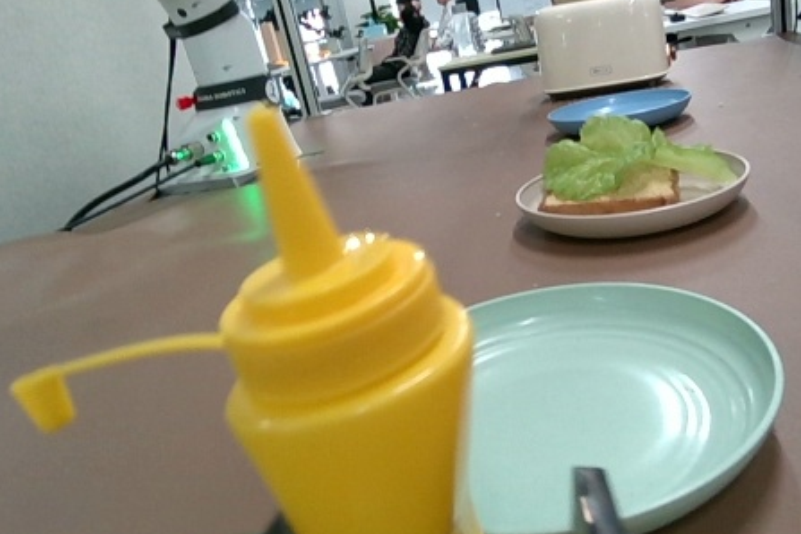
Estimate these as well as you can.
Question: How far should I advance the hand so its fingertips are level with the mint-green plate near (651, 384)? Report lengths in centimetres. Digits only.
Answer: 16

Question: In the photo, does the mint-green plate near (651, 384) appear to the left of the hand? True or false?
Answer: false

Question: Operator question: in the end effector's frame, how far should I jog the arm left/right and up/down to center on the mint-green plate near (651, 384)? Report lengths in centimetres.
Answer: 8 right, 2 down

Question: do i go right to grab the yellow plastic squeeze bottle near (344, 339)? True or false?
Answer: false

